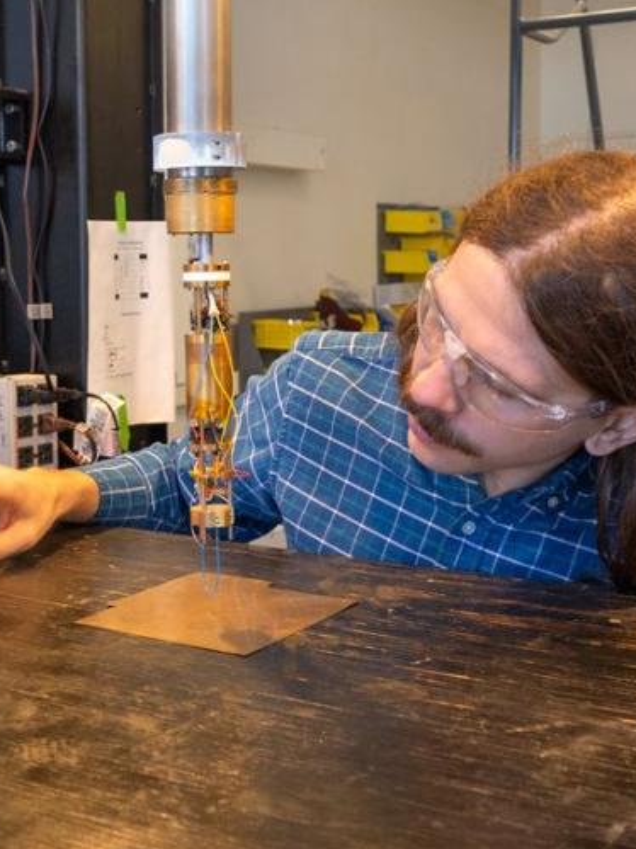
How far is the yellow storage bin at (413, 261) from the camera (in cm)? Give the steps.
Endpoints: (380, 257), (438, 258)
True size ~ 20.9 cm
Size in pixels = sqrt((438 - 380)**2 + (258 - 257)**2) = 58 px
Focal length ~ 1140 px
Depth = focal length * true size / size in pixels = 1140 * 20.9 / 58 = 410.8 cm
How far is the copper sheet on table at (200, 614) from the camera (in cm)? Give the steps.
Endpoints: (80, 622), (354, 601)
True size ~ 21.4 cm
Size in pixels = sqrt((354 - 80)**2 + (622 - 601)**2) = 275 px
Depth = focal length * true size / size in pixels = 1140 * 21.4 / 275 = 88.7 cm
